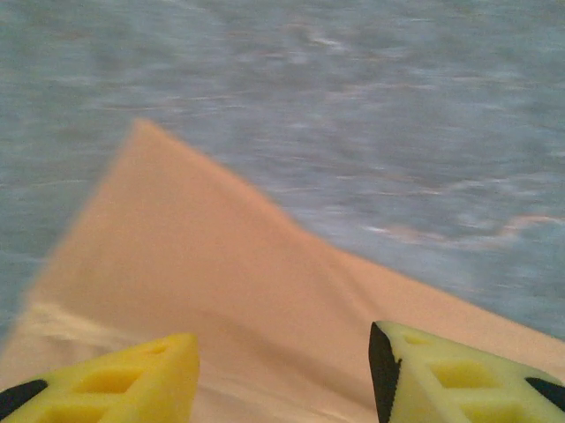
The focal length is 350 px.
The camera's distance to the spot at (x=493, y=372) comes out to 64 millimetres.
The distance from the camera to the blurred t-shirt seen at (x=222, y=292) is 196 millimetres.
The distance from the camera to the spot at (x=65, y=280) is 185 millimetres.
